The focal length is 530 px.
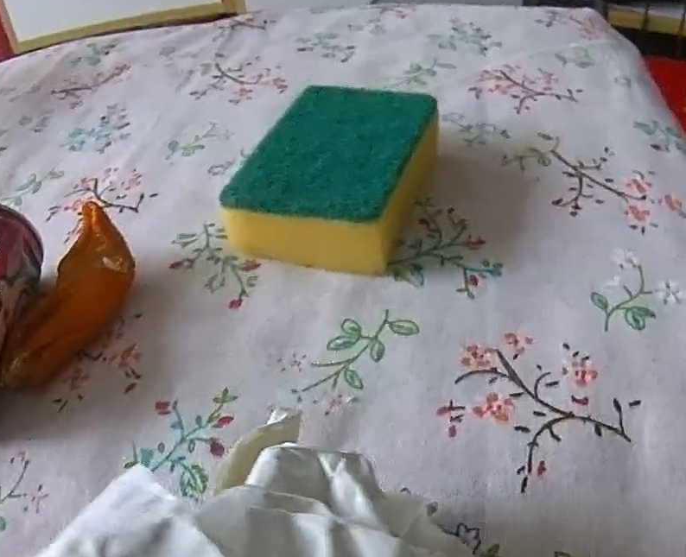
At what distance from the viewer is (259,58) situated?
15.05 inches

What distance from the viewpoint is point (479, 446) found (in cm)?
16.2

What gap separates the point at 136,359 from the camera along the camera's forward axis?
0.649 feet

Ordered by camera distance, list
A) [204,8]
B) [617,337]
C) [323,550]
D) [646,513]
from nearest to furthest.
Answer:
[323,550] → [646,513] → [617,337] → [204,8]

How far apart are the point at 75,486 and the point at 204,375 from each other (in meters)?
0.06

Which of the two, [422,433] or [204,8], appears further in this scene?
[204,8]

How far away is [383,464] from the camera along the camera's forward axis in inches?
6.31

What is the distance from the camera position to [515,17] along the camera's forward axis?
0.40 meters

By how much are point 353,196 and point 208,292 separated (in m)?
0.06

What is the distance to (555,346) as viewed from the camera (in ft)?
0.61

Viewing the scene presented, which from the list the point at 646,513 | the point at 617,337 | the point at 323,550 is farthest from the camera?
the point at 617,337

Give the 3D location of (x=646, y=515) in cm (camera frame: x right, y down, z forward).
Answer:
(8.3, 6.2, 13.9)

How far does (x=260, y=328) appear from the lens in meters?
0.20

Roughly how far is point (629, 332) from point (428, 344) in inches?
2.75

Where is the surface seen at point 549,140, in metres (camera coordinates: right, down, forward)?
(0.099, -0.071, 0.279)

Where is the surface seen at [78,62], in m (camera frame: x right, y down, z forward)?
(-0.212, -0.184, 0.433)

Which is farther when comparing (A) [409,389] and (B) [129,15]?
(B) [129,15]

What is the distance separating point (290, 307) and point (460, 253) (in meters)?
0.07

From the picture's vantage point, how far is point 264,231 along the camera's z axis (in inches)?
8.58

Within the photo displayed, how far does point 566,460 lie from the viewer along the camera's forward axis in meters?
0.15

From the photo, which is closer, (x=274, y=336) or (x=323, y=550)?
(x=323, y=550)

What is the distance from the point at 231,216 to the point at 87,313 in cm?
6.3

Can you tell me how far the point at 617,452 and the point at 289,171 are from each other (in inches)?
5.85
